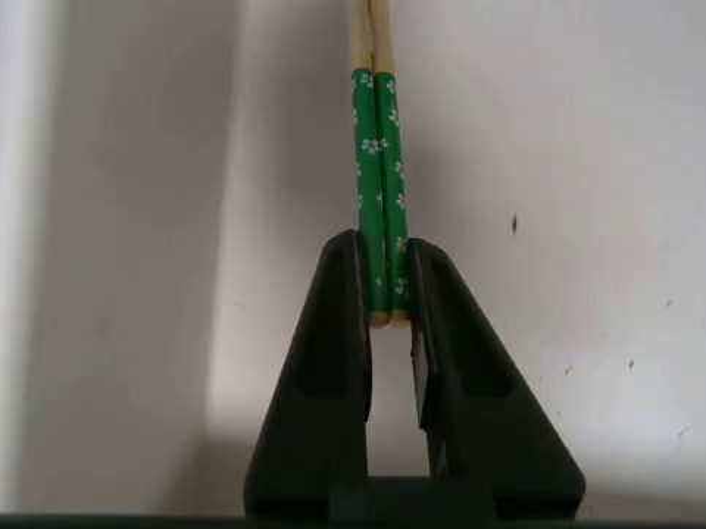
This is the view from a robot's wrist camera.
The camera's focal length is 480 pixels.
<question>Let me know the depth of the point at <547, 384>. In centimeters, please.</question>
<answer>roughly 24.1 cm</answer>
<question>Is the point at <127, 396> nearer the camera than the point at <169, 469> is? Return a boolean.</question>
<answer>true</answer>
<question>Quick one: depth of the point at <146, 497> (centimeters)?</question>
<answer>roughly 21.2 cm</answer>
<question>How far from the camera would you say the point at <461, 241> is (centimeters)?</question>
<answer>roughly 24.9 cm</answer>
